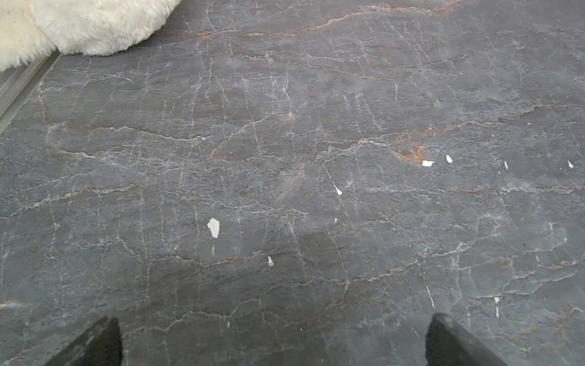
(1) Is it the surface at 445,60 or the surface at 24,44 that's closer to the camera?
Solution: The surface at 24,44
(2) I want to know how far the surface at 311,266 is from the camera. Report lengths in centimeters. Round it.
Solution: 16 cm
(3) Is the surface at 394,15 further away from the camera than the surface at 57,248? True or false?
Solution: True
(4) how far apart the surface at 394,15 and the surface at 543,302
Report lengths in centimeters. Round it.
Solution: 22 cm
